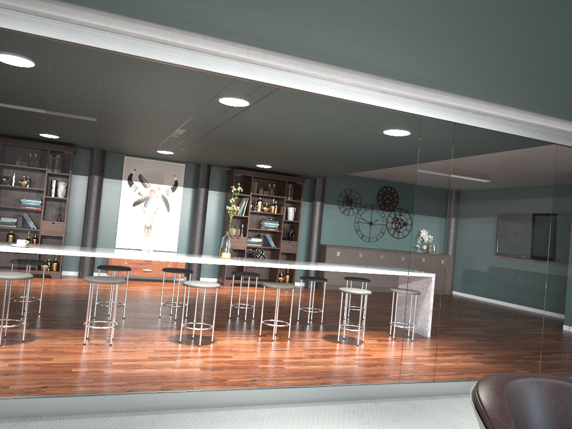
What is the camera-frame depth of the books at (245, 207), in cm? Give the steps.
Edge pixels: (247, 197), (244, 215)
True size parallel to the image plane ≈ 31.2 cm
Size in pixels = √((247 - 244)² + (215 - 197)²) = 18 px
Focal length ≈ 500 px
Depth = focal length × true size / size in pixels = 500 × 31.2 / 18 = 866.7 cm
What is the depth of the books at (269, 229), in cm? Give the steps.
Edge pixels: (260, 228), (278, 229)
True size parallel to the image plane ≈ 32.9 cm
Size in pixels = √((278 - 260)² + (229 - 228)²) = 18 px
Depth = focal length × true size / size in pixels = 500 × 32.9 / 18 = 913.9 cm
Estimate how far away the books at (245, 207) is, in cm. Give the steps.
Edge pixels: (247, 197), (243, 215)
True size parallel to the image plane ≈ 31.6 cm
Size in pixels = √((247 - 243)² + (215 - 197)²) = 18 px
Depth = focal length × true size / size in pixels = 500 × 31.6 / 18 = 877.8 cm
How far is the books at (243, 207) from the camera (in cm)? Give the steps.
Edge pixels: (246, 197), (241, 215)
True size parallel to the image plane ≈ 32.7 cm
Size in pixels = √((246 - 241)² + (215 - 197)²) = 19 px
Depth = focal length × true size / size in pixels = 500 × 32.7 / 19 = 860.5 cm
